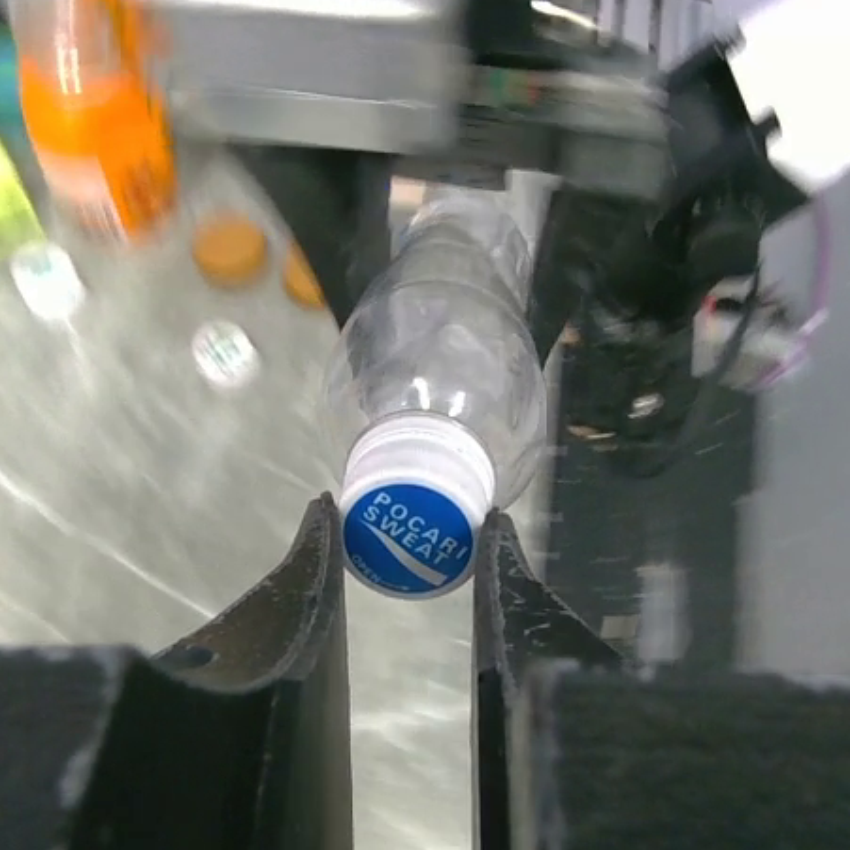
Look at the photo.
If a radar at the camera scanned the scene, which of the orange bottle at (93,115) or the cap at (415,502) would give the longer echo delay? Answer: The orange bottle.
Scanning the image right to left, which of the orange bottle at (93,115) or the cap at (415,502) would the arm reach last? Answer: The orange bottle.
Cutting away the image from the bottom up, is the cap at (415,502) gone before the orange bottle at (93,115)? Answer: Yes.
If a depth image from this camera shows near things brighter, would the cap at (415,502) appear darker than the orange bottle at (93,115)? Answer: No.
